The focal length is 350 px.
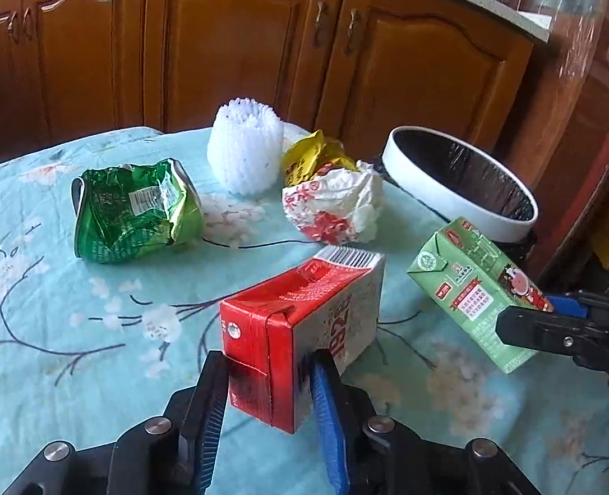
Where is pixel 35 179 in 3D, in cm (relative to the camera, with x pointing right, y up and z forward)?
(-26.3, 7.4, 26.6)

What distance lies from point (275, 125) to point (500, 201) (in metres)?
0.342

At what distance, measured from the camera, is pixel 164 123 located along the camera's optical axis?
0.874 meters

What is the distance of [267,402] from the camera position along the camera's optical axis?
0.399ft

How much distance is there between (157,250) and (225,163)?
0.309 feet

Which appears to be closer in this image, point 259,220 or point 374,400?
point 374,400

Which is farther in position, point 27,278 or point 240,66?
point 240,66

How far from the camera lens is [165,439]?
69 millimetres

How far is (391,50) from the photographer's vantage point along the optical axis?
688 mm

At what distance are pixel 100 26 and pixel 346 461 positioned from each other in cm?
104.7

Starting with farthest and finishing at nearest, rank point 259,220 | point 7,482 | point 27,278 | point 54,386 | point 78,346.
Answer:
point 259,220
point 27,278
point 78,346
point 54,386
point 7,482

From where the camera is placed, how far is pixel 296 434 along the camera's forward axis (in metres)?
0.157

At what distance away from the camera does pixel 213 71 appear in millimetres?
767

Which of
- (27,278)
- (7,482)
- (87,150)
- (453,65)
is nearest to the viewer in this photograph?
(7,482)

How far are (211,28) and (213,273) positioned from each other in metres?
0.730

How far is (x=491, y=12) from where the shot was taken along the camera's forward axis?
1.852ft

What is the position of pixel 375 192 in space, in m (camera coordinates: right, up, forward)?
(0.048, 0.038, 0.233)

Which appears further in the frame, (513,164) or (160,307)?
(513,164)

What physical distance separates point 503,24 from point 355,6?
1.139 ft

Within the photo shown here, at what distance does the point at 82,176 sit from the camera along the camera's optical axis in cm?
19.6

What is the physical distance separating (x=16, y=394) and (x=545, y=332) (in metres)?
0.276

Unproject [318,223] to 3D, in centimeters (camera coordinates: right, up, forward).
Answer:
(1.0, 1.7, 24.3)

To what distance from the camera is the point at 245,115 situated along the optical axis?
0.295m
